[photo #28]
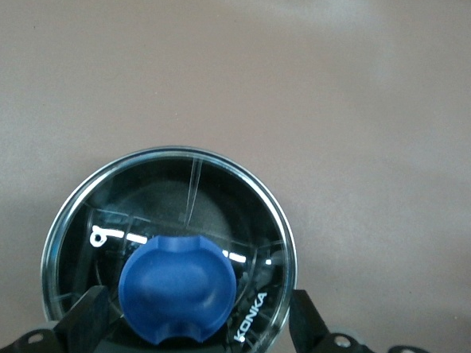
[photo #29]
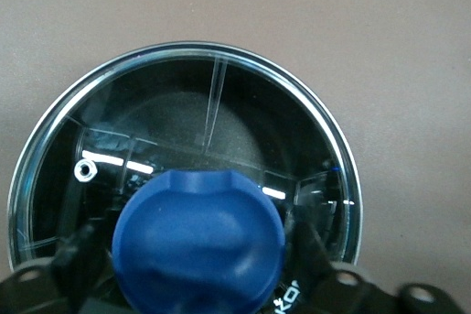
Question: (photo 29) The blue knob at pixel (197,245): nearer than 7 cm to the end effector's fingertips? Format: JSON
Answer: {"answer": true}

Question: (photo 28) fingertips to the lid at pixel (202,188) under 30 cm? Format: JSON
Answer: {"answer": true}

